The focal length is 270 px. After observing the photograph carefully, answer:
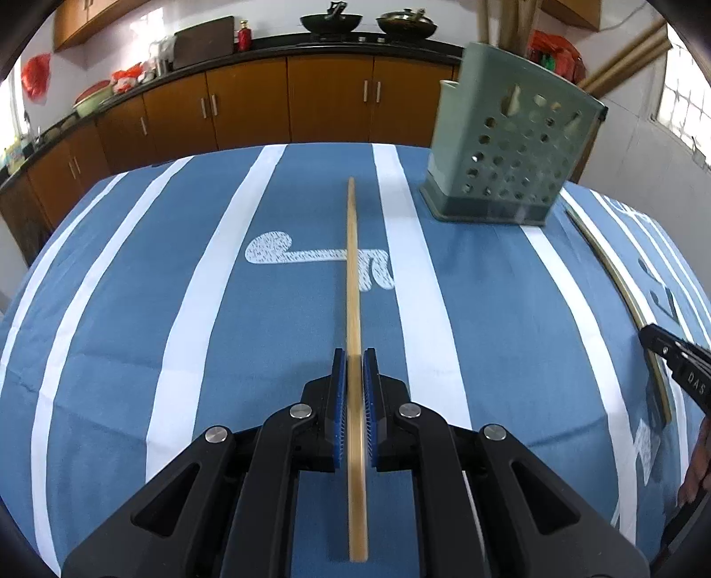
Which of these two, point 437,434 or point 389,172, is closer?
point 437,434

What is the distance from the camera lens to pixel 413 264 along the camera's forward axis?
0.175 metres

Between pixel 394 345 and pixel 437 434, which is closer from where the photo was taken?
pixel 437 434

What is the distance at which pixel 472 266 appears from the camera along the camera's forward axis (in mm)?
177

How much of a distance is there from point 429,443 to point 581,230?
1.017 ft

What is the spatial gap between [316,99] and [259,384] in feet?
4.166

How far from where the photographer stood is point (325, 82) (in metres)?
0.951

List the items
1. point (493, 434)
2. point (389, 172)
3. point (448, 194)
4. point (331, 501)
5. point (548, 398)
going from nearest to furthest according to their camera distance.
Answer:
point (493, 434)
point (331, 501)
point (548, 398)
point (448, 194)
point (389, 172)

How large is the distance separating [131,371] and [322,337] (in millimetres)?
116

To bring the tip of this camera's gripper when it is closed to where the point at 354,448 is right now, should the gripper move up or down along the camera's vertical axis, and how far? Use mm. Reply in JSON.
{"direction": "down", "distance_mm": 30}

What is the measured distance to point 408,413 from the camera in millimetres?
75

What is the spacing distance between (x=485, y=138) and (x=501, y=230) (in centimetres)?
8.6

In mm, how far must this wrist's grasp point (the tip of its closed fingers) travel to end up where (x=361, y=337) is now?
14

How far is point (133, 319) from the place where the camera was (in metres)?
0.134

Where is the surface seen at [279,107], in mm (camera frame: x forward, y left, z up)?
(1016, 339, 823)

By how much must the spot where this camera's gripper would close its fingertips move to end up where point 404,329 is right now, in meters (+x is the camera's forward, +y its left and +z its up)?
(0.013, -0.027, 0.013)

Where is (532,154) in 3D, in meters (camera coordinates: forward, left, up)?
(0.160, -0.137, 0.103)

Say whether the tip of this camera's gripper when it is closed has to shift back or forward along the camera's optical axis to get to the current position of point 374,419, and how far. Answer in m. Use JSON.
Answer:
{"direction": "back", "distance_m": 0.054}

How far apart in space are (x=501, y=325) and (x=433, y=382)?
0.059 m

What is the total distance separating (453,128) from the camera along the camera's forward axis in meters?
0.159

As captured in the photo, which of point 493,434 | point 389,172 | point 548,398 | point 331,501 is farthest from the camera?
point 389,172

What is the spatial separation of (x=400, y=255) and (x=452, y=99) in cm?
11.9

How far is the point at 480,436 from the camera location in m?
0.064

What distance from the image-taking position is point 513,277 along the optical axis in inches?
6.79

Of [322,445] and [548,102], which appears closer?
[322,445]

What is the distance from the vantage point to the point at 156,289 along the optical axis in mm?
151

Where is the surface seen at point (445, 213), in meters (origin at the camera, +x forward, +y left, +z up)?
(0.205, -0.073, 0.060)
